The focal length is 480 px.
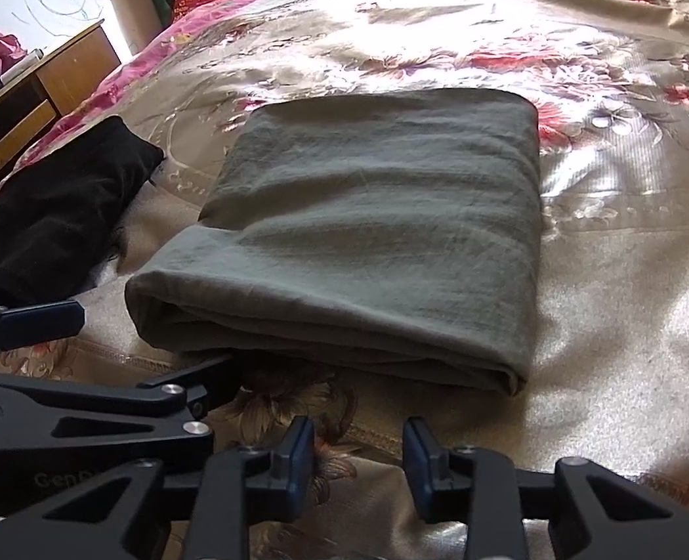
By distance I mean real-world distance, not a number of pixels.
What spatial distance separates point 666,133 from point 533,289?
197 mm

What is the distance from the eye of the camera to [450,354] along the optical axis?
17.0 cm

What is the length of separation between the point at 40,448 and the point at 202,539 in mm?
59

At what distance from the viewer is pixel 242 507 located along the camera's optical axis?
0.231 feet

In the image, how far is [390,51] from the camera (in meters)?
0.517

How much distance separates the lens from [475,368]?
0.175 meters

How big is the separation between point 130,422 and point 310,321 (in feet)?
0.273

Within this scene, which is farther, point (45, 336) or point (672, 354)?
point (45, 336)

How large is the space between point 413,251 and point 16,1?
2323 mm

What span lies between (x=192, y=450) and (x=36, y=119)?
5.178 feet

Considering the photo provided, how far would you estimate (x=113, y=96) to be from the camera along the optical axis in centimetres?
92.6

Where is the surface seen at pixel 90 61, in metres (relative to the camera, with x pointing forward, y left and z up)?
(1.428, 0.889, 0.780)

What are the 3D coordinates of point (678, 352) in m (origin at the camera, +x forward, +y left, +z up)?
(0.170, -0.141, -0.028)

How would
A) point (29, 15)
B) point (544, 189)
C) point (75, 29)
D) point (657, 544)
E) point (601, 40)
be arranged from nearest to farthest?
point (657, 544)
point (544, 189)
point (601, 40)
point (29, 15)
point (75, 29)

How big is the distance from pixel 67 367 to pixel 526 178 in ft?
0.967

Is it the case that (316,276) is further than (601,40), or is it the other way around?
(601,40)

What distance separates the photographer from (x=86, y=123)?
84.6cm

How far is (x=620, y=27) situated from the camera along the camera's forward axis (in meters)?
0.428

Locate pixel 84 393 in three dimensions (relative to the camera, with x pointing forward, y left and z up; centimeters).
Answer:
(12.5, 7.6, -3.2)

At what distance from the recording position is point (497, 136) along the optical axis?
26.6 centimetres

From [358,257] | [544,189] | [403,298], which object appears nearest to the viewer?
[403,298]

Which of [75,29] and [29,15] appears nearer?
[29,15]

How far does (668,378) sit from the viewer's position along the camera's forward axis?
0.533ft
